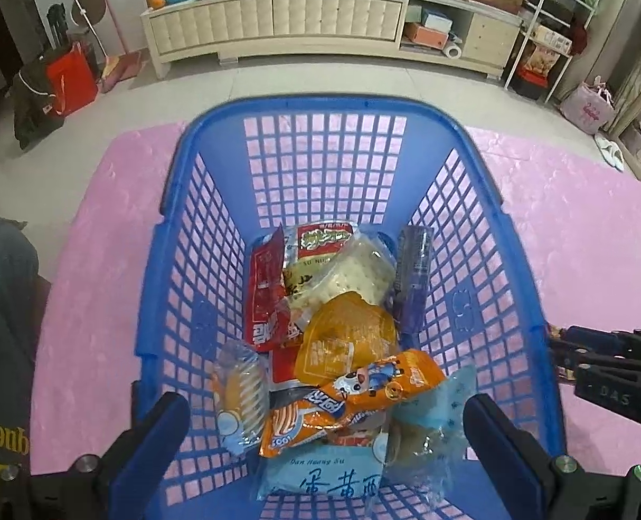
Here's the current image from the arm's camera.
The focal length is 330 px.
Q: Quick one: depth of point (x=158, y=287)?
A: 142 millimetres
Q: Report the depth value at point (x=96, y=259).
A: 275 millimetres
Q: does point (x=157, y=280) exceed 300 millimetres in distance from the camera
A: no
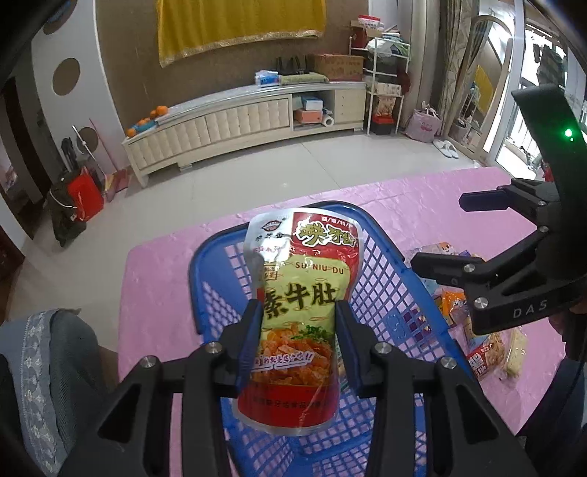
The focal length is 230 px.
Q: Quick one: depth of point (x=311, y=424)?
A: 85 millimetres
Q: Report the depth value at point (x=215, y=390).
A: 61 millimetres
Q: does point (x=244, y=136) exceed 3000 millimetres in distance from the camera
A: no
